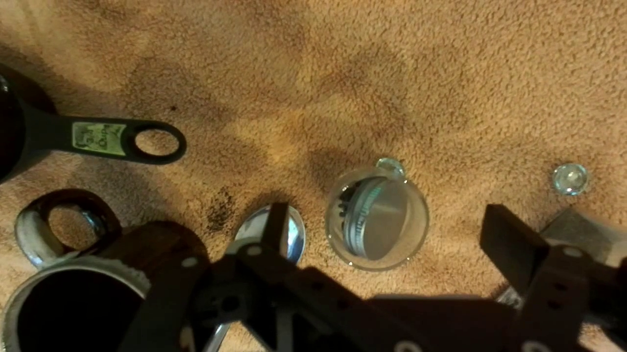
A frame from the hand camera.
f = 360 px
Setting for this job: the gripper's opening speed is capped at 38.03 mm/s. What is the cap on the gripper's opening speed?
38.03 mm/s
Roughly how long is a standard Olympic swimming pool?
50 metres
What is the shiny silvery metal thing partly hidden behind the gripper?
A spoon
What's the depth to the shiny spoon at 296,235?
21.6 cm
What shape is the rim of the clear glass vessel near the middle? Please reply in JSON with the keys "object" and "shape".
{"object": "clear glass vessel rim", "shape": "round"}
The black scoop at 97,137 and point 295,158: distance?
10.9 cm
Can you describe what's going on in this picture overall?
A dark gripper reaches in from the bottom edge over a fuzzy tan cloth. Spread on the cloth are a mug, a black-handled scoop or cup, a shiny metal spoon, a clear glass vessel and a small shiny clear piece. The light is warm and casts soft shadows.
